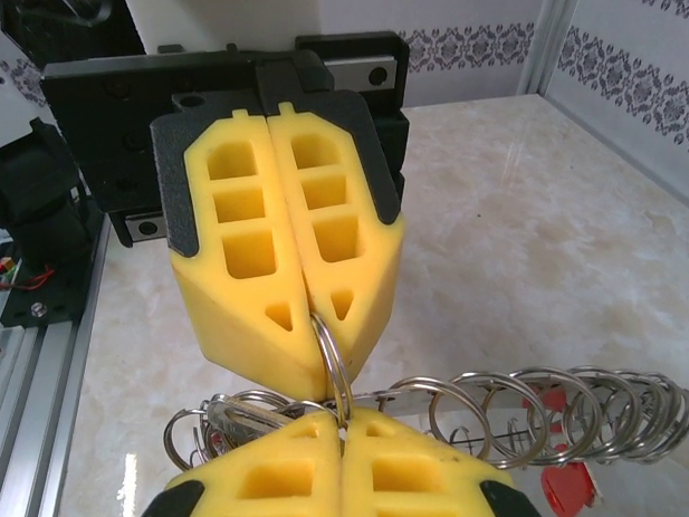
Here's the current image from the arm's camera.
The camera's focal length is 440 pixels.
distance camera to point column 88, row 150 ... 118 mm
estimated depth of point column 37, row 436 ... 334 mm
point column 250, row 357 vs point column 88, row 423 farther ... point column 88, row 423
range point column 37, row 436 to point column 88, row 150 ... 322 mm
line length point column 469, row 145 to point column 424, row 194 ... 153 mm
